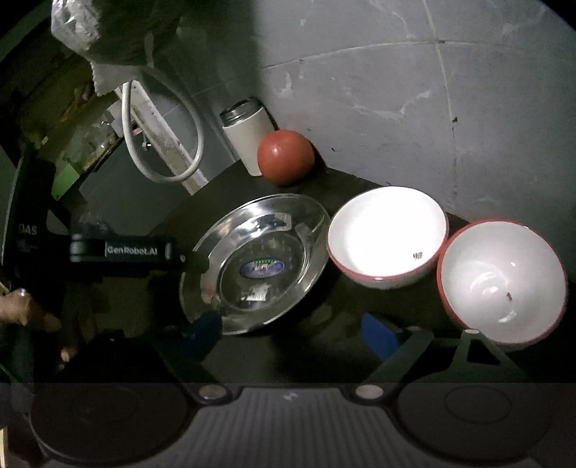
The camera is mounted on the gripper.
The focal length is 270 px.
Where along the depth axis is pixel (487, 88), counting from the camera in inches? -> 4.0 in.
Estimate the distance between the camera and pixel (110, 168). [inches] -> 30.3 in.
How far away does pixel (288, 154) sit from the point where this was shot in inches? -> 11.5 in.
